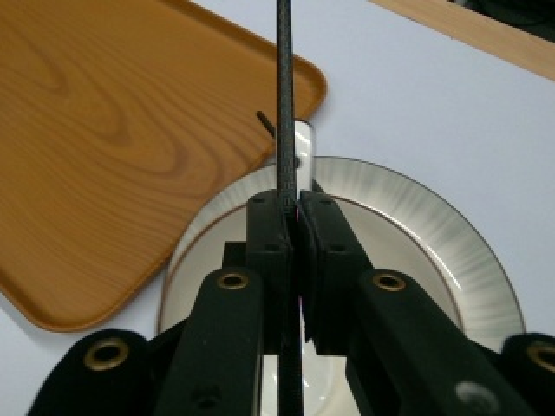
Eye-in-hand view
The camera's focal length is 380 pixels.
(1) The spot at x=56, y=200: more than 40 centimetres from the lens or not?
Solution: no
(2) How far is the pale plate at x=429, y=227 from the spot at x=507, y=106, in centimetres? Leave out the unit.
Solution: 16.0
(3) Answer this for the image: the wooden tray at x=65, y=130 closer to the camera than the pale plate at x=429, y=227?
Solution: no
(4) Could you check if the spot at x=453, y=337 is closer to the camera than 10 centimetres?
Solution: yes
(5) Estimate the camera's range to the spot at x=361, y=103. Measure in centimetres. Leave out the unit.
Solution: 30.6
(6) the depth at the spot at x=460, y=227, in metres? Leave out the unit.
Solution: 0.220
